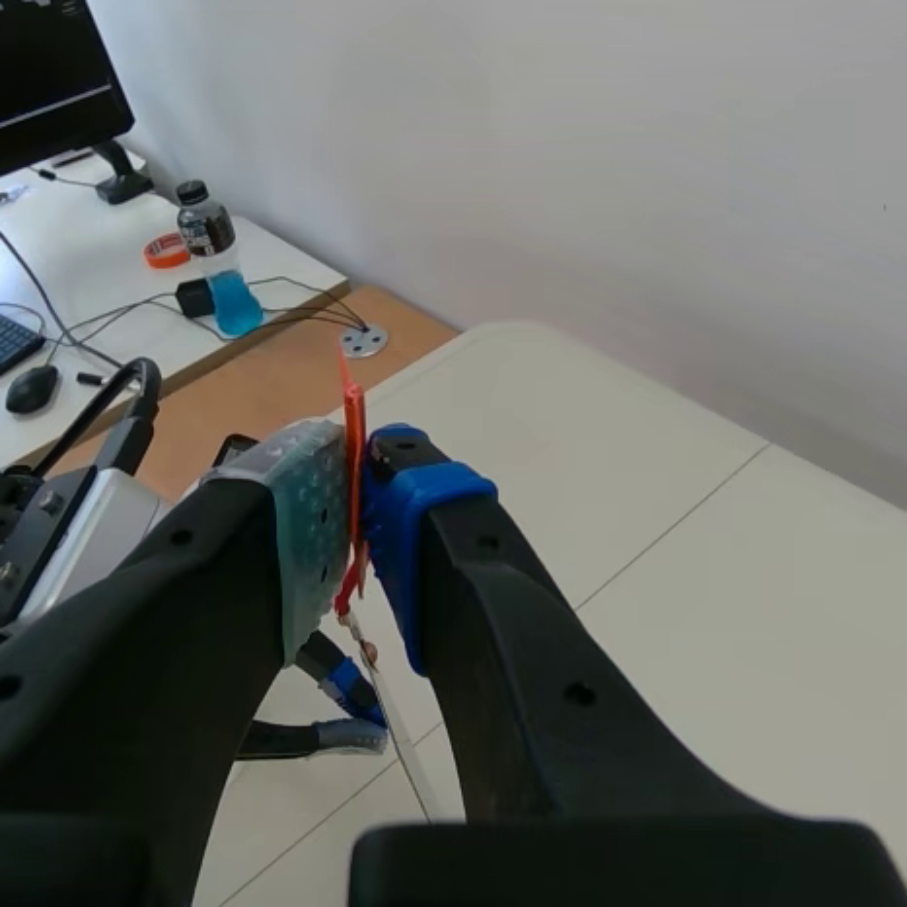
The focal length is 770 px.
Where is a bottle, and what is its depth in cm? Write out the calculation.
Pixel: (207, 226)
Edges: (189, 183), (247, 332)
Size in pixels = √((247 - 189)² + (332 - 183)²) = 160 px
True size ≈ 22.3 cm
Depth = focal length × true size / size in pixels = 770 × 22.3 / 160 = 107.3 cm
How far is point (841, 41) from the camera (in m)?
0.49
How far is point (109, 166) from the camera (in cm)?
162.0
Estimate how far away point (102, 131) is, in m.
1.34
